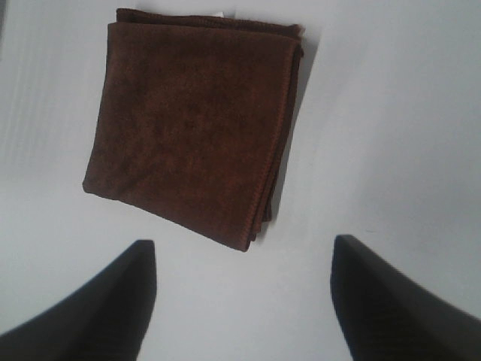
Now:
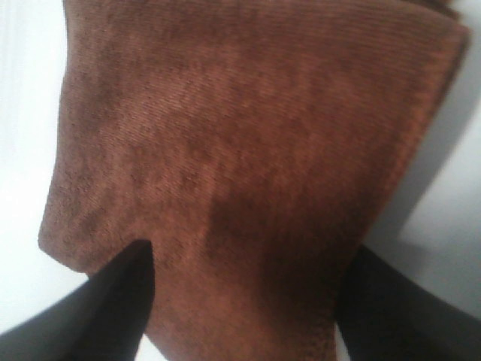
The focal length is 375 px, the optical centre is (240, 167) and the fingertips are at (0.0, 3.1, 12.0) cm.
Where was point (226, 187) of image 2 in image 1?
[210, 122]
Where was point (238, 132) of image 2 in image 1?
[215, 96]
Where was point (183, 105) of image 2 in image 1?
[186, 87]
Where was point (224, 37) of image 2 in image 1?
[208, 53]
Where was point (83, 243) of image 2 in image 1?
[120, 177]
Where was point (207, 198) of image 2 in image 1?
[199, 131]
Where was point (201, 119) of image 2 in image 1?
[196, 93]
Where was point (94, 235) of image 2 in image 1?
[128, 171]
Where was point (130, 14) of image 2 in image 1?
[157, 45]
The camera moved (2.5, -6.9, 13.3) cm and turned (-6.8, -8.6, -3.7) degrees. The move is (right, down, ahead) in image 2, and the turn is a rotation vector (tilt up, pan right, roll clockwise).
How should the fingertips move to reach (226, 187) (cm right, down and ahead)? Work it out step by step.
Match in image 1: (210, 122)
Lens distortion: small
With the camera's turn undone = (210, 122) rotated by (6.8, 8.6, 3.7) degrees = (271, 76)
Disparity in y = 76 − 187 = -111 px
Pixels from centre = 76 − 167 = -91 px
Depth = (focal length × move down − pixels from centre × move ahead) / disparity = (375 × (-6.9) − (-91) × 13.3) / (-111) = (-2587.5 − (-1210.3)) / (-111) = -1377.2 / (-111) = 12.4 cm
Right of the camera = (x − centre x) × depth / focal length = (226 − 240) × 12.4 / 375 = -0.5 cm
Down from the camera = (y − centre y) × depth / focal length = (187 − 167) × 12.4 / 375 = 0.7 cm
Offset = (right, down, depth) − fingertips = (-0.5, 0.7, 12.4) − (0.0, 3.1, 12.0) = (-0.5, -2.4, 0.4) cm
Between the fingers? no
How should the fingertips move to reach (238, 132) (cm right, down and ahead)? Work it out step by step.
Match in image 1: (215, 96)
Lens distortion: small
With the camera's turn undone = (215, 96) rotated by (6.8, 8.6, 3.7) degrees = (278, 49)
Disparity in y = 49 − 132 = -83 px
Pixels from centre = 49 − 167 = -118 px
Depth = (focal length × move down − pixels from centre × move ahead) / disparity = (375 × (-6.9) − (-118) × 13.3) / (-83) = (-2587.5 − (-1569.4)) / (-83) = -1018.1 / (-83) = 12.3 cm
Right of the camera = (x − centre x) × depth / focal length = (238 − 240) × 12.3 / 375 = -0.1 cm
Down from the camera = (y − centre y) × depth / focal length = (132 − 167) × 12.3 / 375 = -1.1 cm
Offset = (right, down, depth) − fingertips = (-0.1, -1.1, 12.3) − (0.0, 3.1, 12.0) = (-0.1, -4.2, 0.3) cm
Between the fingers? no
